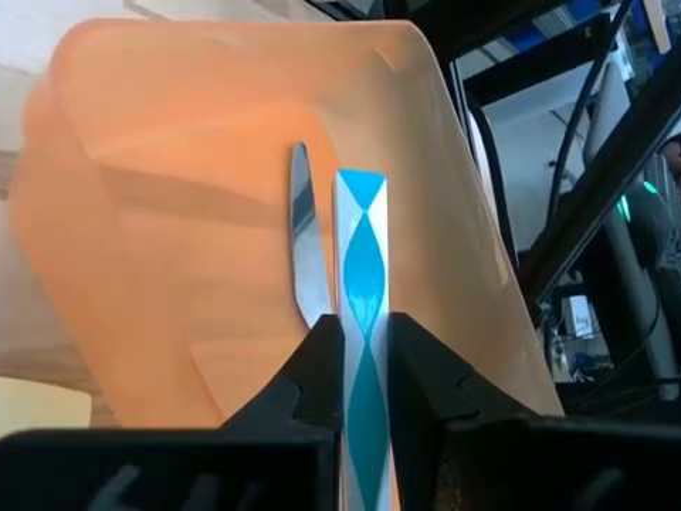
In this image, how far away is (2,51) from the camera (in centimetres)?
13.6

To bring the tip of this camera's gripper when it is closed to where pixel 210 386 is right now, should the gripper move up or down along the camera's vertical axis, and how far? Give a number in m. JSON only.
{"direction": "down", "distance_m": 0.030}

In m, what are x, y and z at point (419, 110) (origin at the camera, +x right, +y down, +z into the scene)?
(0.041, -0.077, 0.246)

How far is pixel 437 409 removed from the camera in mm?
65

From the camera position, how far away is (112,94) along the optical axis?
0.16m

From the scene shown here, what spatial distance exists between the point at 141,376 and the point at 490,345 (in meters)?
0.20

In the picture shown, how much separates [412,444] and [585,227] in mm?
231

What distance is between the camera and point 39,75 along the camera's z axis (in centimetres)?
14.3

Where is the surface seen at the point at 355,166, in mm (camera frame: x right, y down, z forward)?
(8, -51, 265)

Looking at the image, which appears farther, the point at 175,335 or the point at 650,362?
the point at 650,362

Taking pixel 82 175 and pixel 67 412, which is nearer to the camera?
pixel 67 412

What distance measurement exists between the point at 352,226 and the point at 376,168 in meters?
0.17

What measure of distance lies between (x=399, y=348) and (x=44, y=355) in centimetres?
10.8

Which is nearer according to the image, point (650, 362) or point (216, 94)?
point (216, 94)

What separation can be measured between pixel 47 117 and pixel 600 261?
587 mm

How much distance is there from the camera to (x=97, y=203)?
0.15 meters

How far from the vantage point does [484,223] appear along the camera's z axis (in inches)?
9.86

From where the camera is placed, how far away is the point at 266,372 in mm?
192

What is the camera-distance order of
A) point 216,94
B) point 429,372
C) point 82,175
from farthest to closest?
point 216,94, point 82,175, point 429,372

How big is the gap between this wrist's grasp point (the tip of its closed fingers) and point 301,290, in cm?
10.9

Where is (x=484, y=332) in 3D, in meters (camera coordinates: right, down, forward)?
(0.083, 0.045, 0.271)

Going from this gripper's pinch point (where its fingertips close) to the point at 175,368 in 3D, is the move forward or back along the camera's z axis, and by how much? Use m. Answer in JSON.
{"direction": "forward", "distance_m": 0.050}

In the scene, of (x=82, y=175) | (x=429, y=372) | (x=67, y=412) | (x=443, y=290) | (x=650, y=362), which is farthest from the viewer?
(x=650, y=362)

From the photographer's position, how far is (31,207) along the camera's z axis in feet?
0.44

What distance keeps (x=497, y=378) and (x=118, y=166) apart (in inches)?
9.06

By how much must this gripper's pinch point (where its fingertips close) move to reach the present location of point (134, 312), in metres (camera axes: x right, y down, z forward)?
(-0.074, 0.000, 0.043)

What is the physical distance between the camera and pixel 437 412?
2.55 inches
